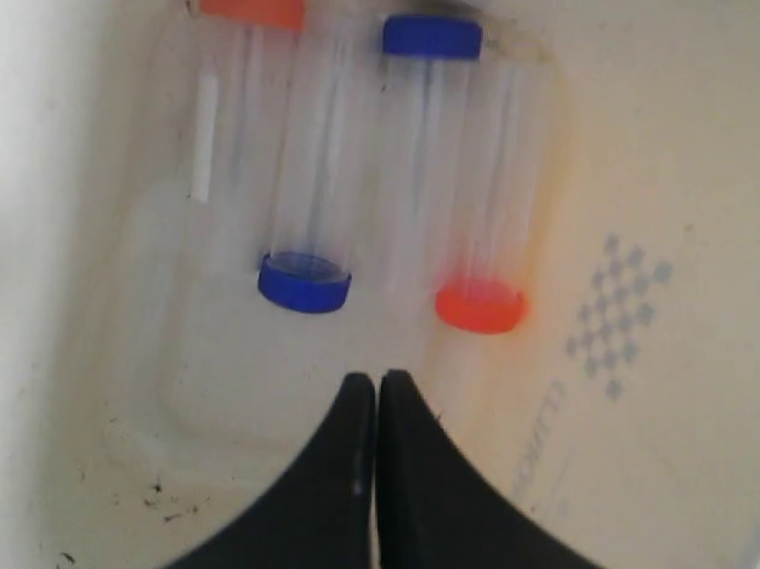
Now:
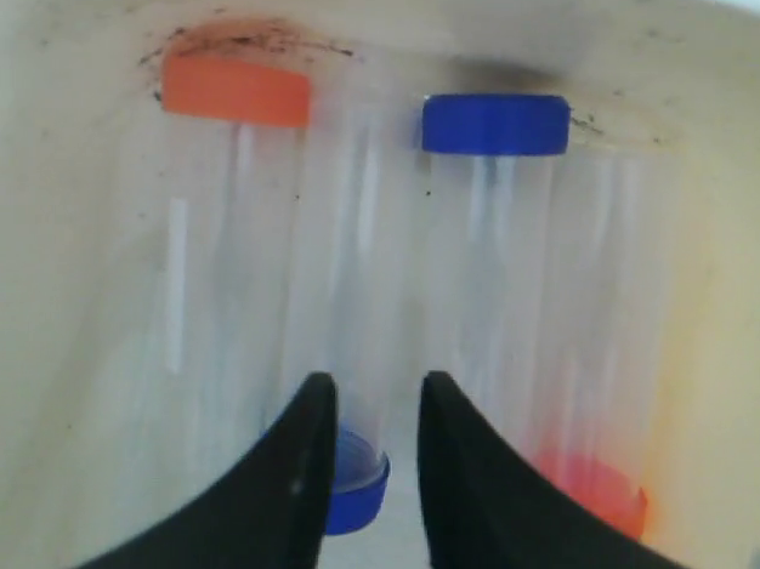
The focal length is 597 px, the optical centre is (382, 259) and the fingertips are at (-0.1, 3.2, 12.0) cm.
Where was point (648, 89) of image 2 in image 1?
[535, 20]
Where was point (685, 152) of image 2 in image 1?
[556, 68]
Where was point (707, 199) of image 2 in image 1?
[569, 102]
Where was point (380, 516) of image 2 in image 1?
[345, 306]
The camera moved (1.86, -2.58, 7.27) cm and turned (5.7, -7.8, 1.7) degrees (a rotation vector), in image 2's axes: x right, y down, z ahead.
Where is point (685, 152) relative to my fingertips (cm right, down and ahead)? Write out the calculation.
Same point in image 1: (556, 68)
Lens distortion: small
With the camera's turn undone = (556, 68) rotated by (-5.7, 7.8, -1.7) degrees = (637, 118)
Parallax in x = 637 - 685 = -48 px
Pixels from centre = 637 - 382 = 255 px
Depth = (focal length * move right - pixels from centre * move ahead) / parallax = (597 * 1.86 - 255 * 7.27) / (-48) = (1110.42 - 1853.85) / (-48) = -743.43 / (-48) = 15.5 cm
Right of the camera = (x - centre x) * depth / focal length = (685 - 382) * 15.5 / 597 = 7.9 cm
Down from the camera = (y - centre y) * depth / focal length = (152 - 259) * 15.5 / 597 = -2.8 cm
Offset = (right, down, depth) - fingertips = (7.9, -2.8, 15.5) - (-0.1, 3.2, 12.0) = (8.0, -6.0, 3.5) cm
Is that point where the fingertips would close? no
